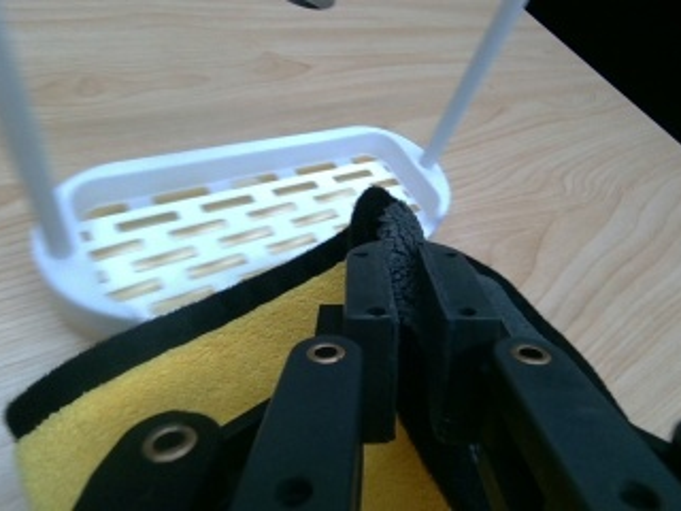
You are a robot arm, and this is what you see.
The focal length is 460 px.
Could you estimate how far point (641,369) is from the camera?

21.9 centimetres

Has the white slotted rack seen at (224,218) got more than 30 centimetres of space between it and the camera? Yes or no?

no

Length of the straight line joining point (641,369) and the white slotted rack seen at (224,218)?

20.8 centimetres

